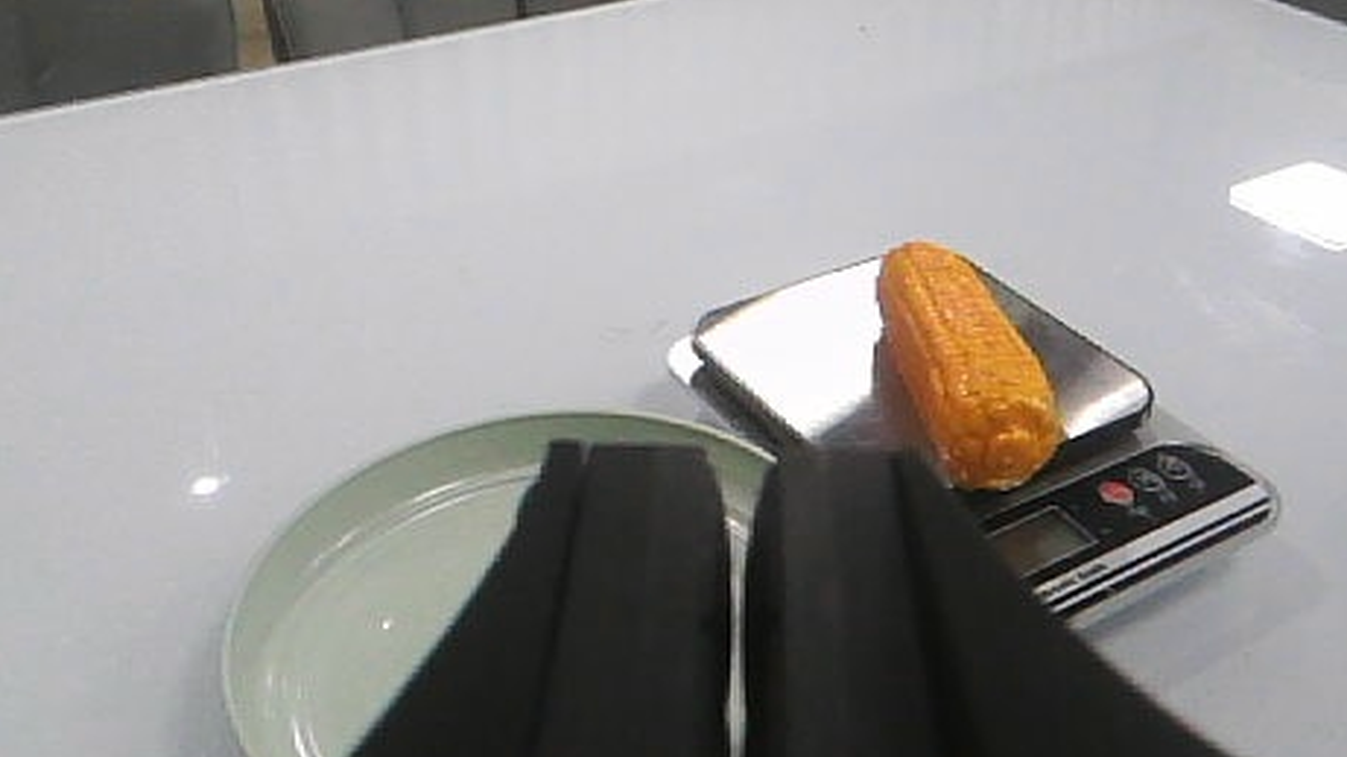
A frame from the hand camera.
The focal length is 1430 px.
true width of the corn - 4.4 centimetres
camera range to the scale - 50.3 centimetres
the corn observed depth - 47.2 centimetres
